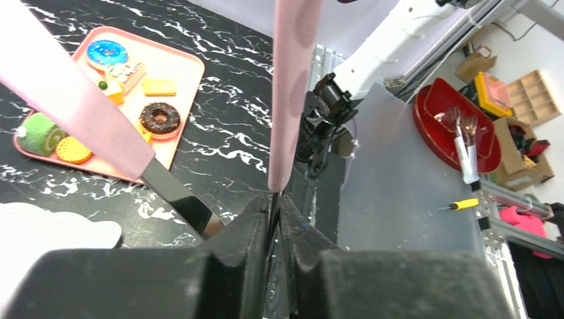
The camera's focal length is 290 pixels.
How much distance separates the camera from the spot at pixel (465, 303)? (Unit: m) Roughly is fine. 0.03 meters
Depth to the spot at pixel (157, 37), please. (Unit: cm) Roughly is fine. 61 centimeters
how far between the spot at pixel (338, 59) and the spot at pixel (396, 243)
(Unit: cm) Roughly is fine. 51 centimeters
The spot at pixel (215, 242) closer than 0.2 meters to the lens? Yes
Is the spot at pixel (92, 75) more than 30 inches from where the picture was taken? No
